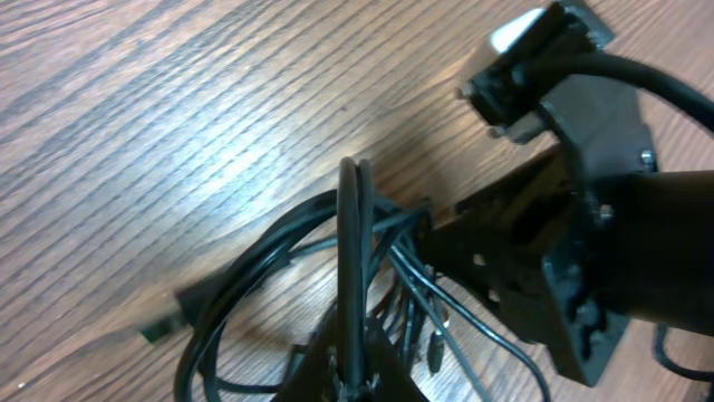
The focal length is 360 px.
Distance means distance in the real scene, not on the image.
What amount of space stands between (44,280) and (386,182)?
177mm

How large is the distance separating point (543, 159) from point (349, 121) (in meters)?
0.11

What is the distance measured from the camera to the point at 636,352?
0.30 m

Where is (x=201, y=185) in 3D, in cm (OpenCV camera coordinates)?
(-8.0, -0.8, 18.6)

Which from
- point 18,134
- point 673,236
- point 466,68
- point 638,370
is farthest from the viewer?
point 638,370

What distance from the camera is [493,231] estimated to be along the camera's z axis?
0.14 m

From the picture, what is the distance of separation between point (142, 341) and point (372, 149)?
6.23 inches

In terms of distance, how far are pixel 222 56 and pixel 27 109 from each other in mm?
92

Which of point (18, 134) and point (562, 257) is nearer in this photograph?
point (562, 257)

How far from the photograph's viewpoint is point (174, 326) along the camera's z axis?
17.5 cm

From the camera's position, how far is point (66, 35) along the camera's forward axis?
6.73 inches

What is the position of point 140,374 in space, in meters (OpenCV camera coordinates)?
(-0.102, 0.081, 0.168)

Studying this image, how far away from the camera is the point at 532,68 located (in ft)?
0.39

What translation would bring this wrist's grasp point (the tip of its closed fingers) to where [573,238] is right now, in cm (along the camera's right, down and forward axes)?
(7.7, -2.1, 3.2)

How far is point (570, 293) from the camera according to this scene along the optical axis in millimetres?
128

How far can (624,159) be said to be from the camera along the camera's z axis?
135 millimetres

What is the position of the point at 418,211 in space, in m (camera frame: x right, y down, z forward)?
(0.038, 0.006, 0.224)

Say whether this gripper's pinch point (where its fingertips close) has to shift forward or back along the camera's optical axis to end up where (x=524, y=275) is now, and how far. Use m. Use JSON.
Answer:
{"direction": "forward", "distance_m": 0.039}

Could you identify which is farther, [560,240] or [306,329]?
[306,329]

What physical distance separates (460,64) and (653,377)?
0.30m

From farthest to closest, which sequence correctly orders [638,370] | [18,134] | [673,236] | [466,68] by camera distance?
[638,370], [18,134], [466,68], [673,236]

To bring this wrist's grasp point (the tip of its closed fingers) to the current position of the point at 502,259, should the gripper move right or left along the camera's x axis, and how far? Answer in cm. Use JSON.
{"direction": "right", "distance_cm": 5.9}

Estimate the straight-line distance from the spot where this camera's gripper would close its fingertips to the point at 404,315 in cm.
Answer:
13.1

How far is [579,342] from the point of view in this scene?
0.13 metres

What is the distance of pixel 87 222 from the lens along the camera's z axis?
166 mm

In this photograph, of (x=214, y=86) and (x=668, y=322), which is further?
(x=214, y=86)

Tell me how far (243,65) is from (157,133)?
2.33 inches
